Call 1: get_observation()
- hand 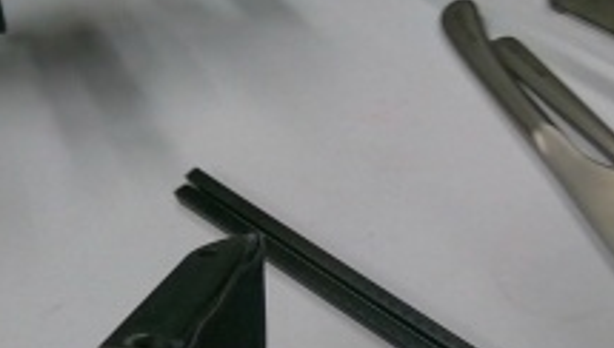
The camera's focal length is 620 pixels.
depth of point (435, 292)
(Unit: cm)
17.8 centimeters.
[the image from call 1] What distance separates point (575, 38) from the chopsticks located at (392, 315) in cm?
15.4 centimeters.
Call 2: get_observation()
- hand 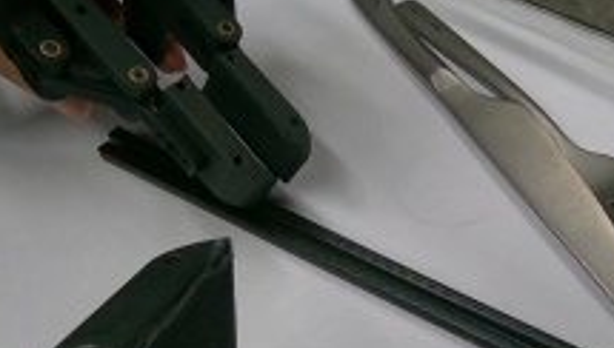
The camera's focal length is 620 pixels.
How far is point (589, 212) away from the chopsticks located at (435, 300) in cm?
5.2 centimeters.
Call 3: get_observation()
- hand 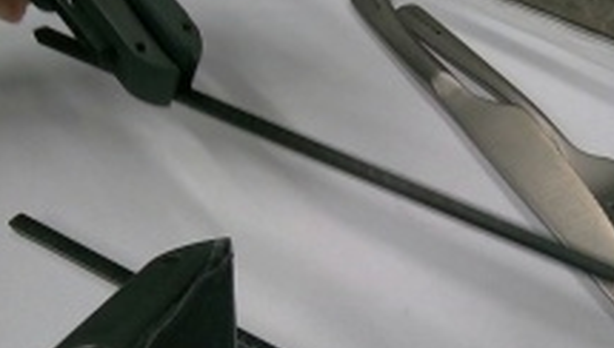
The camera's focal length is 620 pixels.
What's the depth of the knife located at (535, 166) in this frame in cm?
19.1 centimeters.
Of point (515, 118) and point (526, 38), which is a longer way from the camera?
Point (526, 38).
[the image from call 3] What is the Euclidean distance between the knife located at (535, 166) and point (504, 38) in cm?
8.8 centimeters.
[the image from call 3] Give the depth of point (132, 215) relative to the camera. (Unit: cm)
23.1 centimeters.
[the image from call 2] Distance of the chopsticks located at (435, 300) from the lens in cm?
16.6 centimeters.
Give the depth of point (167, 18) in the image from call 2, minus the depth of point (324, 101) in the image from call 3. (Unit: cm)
-4.3 centimeters.
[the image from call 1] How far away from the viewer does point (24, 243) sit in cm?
24.8 centimeters.
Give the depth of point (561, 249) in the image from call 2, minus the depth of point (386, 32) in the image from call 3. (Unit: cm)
-10.9 centimeters.
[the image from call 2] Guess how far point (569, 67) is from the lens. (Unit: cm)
23.1 centimeters.
